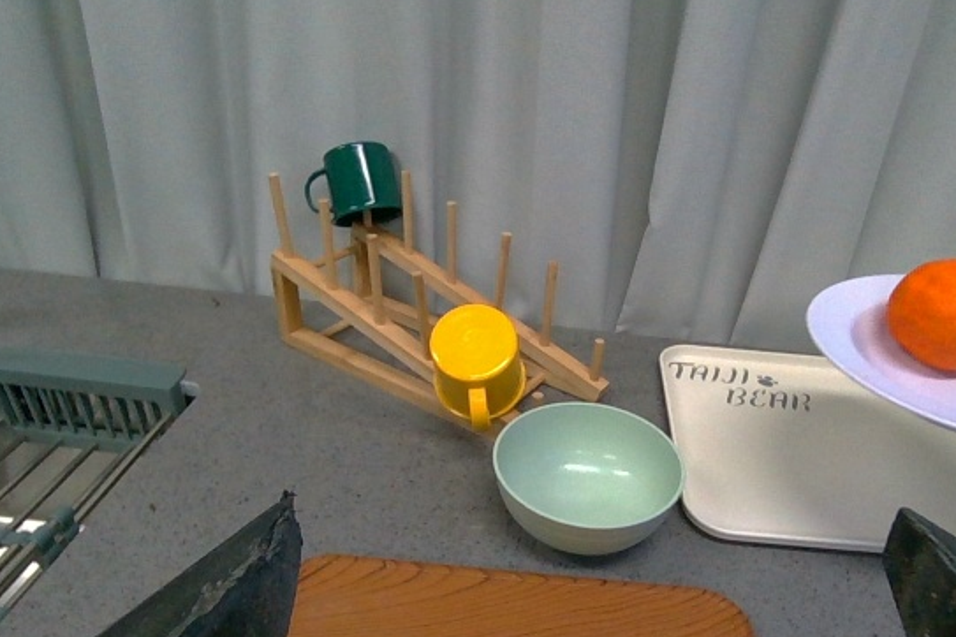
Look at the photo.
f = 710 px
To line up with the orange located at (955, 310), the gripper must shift right.
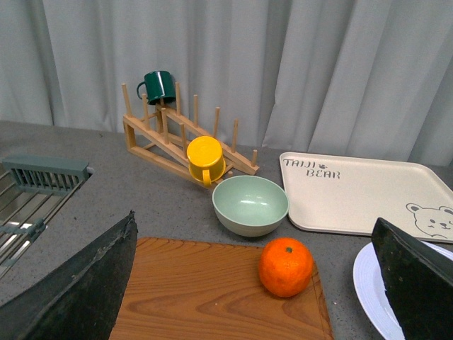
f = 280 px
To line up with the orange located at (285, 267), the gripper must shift right.
